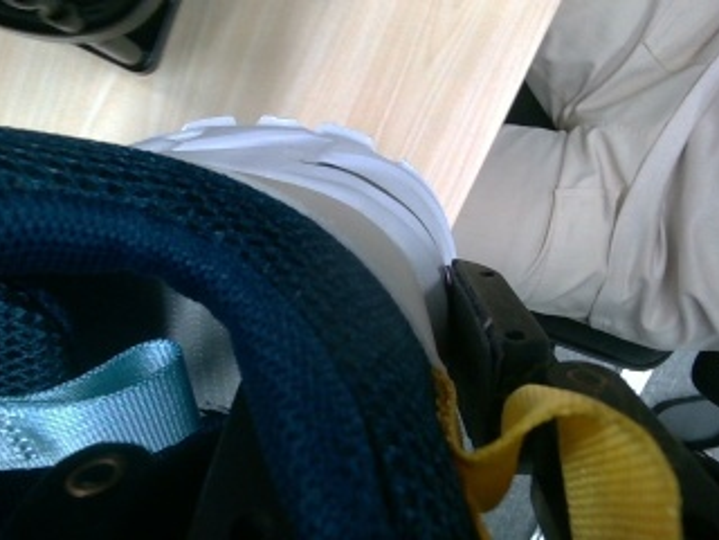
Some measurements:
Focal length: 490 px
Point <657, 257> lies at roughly 46.0 centimeters from the camera.
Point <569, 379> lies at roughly 7.6 centimeters from the camera.
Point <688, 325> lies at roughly 46.2 centimeters from the camera.
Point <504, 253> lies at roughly 46.8 centimeters from the camera.
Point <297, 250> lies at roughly 6.5 centimeters from the camera.
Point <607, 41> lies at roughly 46.0 centimeters from the camera.
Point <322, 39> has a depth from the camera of 33.6 centimeters.
